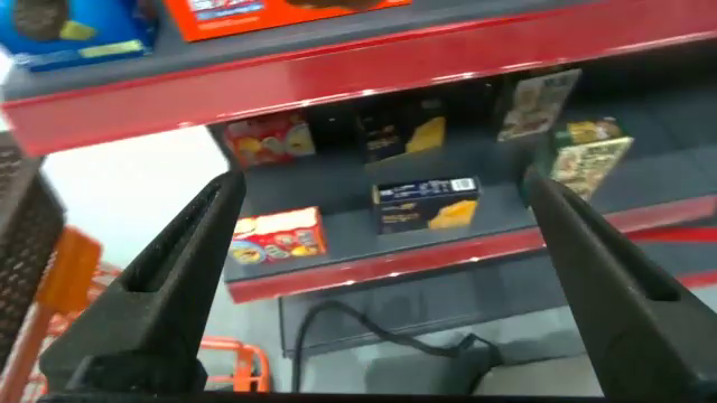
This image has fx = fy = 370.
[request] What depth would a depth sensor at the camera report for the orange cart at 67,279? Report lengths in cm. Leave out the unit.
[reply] 35.5
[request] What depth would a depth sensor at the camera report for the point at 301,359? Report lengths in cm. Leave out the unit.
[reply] 97.1
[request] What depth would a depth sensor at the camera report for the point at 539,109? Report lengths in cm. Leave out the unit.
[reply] 67.2
